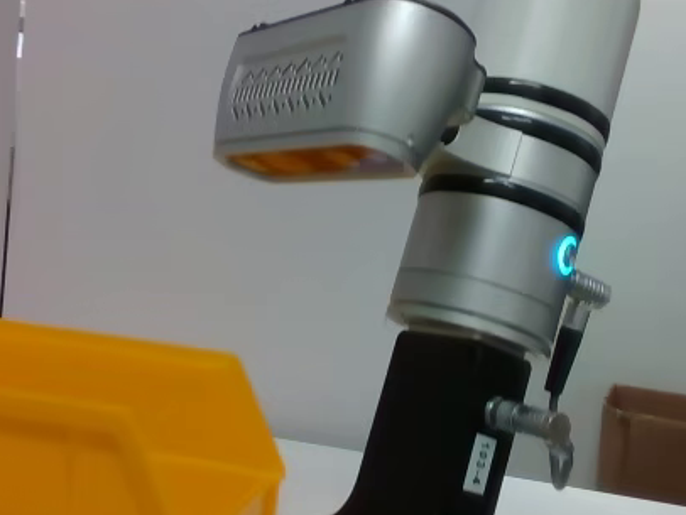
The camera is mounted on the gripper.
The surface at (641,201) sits 107.8 inches from the camera.
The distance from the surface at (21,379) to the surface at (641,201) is 93.5 inches.
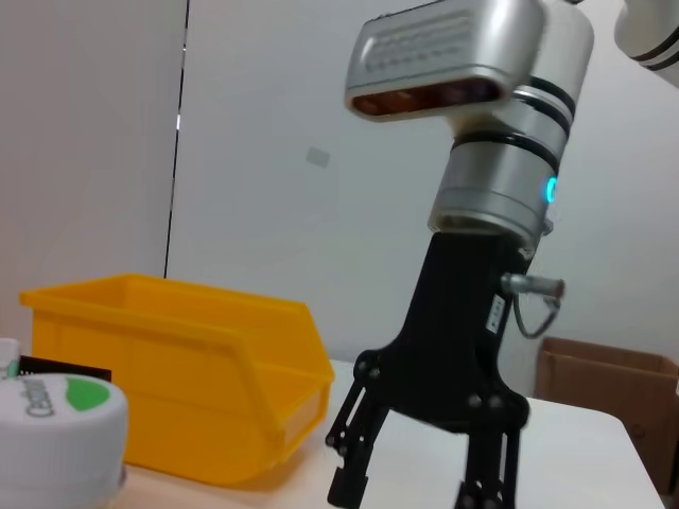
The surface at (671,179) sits 102.1 inches from the camera.
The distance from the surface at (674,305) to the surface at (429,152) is 88.8 inches.
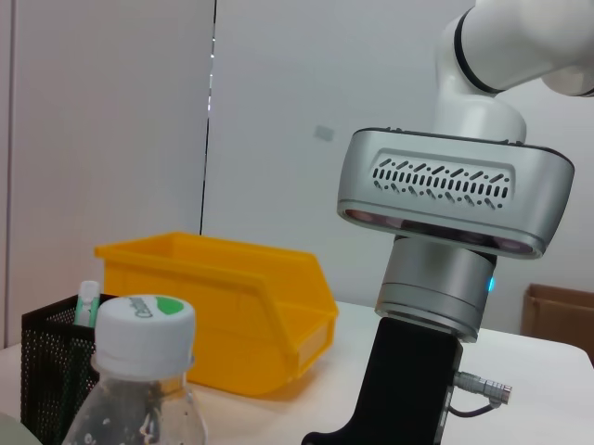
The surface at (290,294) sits 24.9 inches from the camera.
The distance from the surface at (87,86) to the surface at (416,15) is 19.0 inches.
